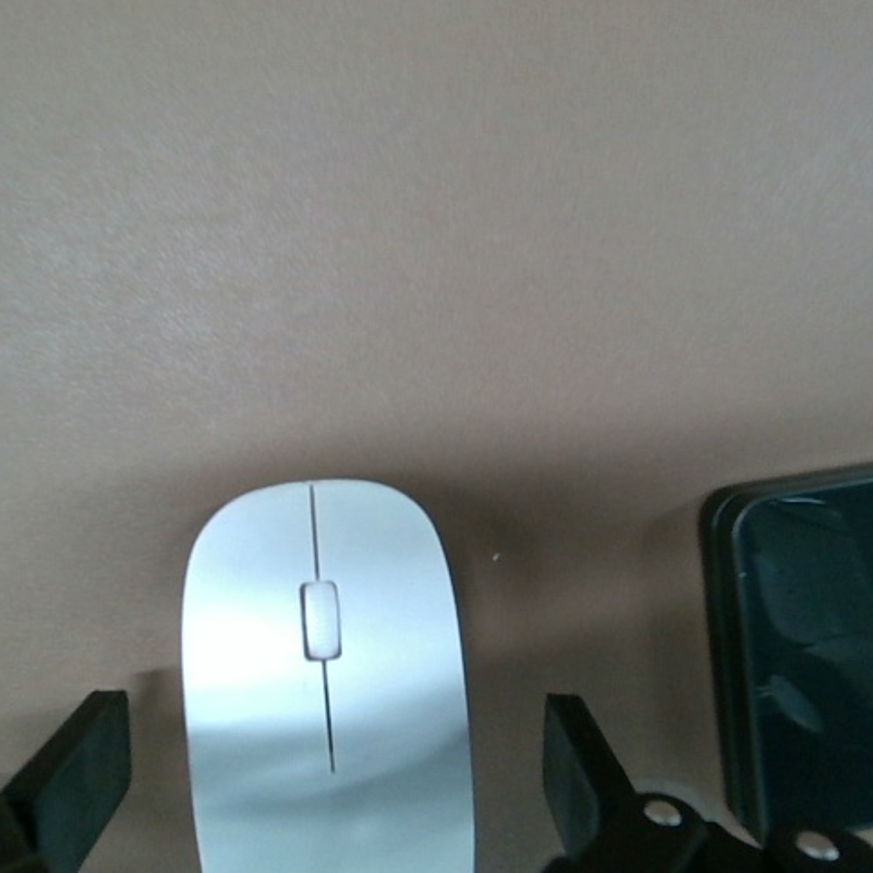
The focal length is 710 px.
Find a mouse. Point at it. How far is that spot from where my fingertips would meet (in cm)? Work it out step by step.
Where the fingertips would meet: at (337, 710), depth ≈ 16.4 cm
Mouse: at (326, 713), depth ≈ 14.4 cm
Ahead = object depth - fingertip depth = 14.4 - 16.4 = -2.0 cm
Right of the fingertips ≈ -0.1 cm
Down from the fingertips ≈ -0.7 cm
Total distance = sqrt(ahead^2 + right^2 + down^2) = sqrt((-2.0)^2 + (-0.1)^2 + (-0.7)^2) = 2.1 cm
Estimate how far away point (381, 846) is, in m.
0.146
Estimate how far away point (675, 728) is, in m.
0.178
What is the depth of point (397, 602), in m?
0.150
